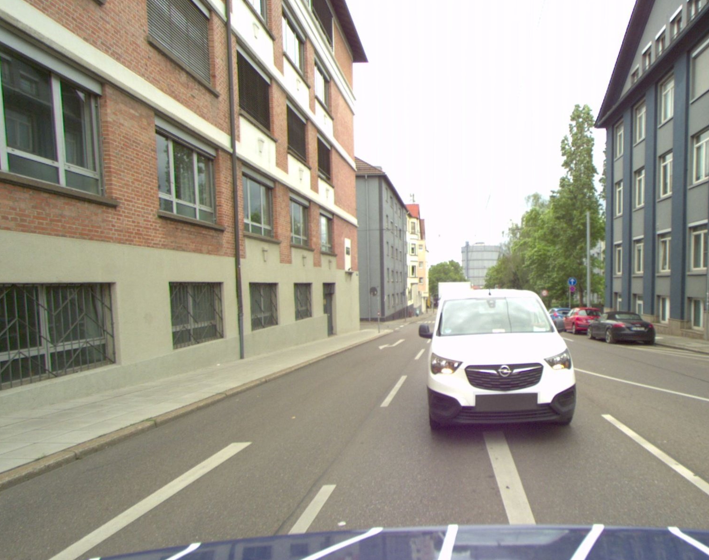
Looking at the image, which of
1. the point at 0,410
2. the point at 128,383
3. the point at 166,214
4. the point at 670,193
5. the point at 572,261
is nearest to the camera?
the point at 0,410

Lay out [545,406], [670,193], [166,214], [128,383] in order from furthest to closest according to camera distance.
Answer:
[670,193] > [166,214] > [128,383] > [545,406]

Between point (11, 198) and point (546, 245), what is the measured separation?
46510 millimetres

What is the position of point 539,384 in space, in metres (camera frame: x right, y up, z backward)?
(1.96, -1.10, -4.18)

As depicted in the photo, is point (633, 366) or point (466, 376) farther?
point (633, 366)

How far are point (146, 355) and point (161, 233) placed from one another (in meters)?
2.72

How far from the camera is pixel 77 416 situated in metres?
7.86

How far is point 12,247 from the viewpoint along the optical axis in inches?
304

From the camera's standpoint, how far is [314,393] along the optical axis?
30.5ft

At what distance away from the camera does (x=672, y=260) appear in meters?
17.5

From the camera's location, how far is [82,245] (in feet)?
29.2

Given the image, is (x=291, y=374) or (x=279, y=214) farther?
(x=279, y=214)

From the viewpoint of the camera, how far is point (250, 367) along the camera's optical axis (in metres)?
13.1

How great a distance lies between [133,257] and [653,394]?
34.4ft

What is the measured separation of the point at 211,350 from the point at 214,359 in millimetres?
281

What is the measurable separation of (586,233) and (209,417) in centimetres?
3703

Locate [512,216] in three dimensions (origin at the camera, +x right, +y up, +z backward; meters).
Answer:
(23.06, 9.25, -59.43)

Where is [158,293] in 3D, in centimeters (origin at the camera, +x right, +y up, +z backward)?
(-406, -34, -1062)

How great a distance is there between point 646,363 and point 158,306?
12.3 meters

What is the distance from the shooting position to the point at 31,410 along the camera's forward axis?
773cm

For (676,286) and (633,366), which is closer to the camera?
(633,366)

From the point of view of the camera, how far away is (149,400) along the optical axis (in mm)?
8915

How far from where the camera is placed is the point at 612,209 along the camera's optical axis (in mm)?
25245
